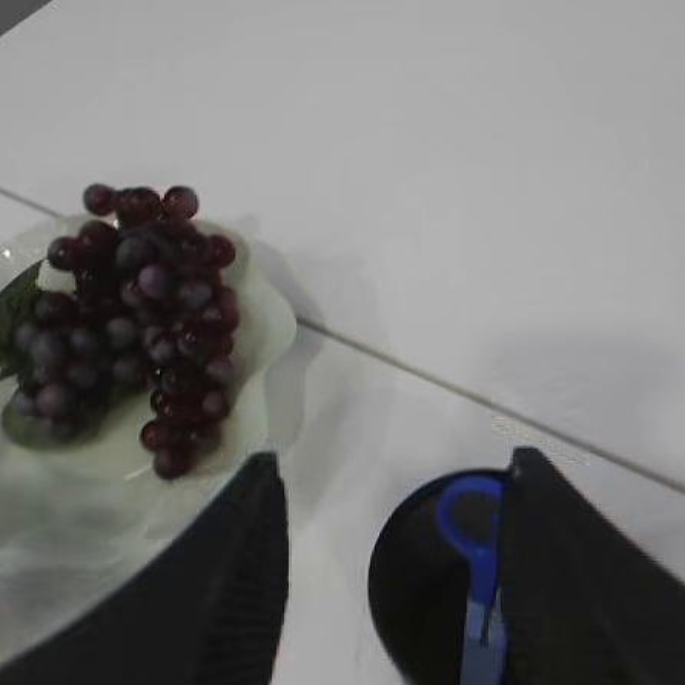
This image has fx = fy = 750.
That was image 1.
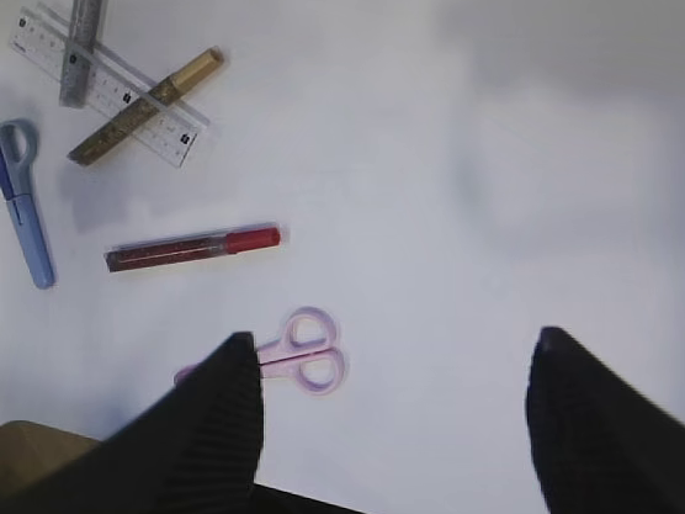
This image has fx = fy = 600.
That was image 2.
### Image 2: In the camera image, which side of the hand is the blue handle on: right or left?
left

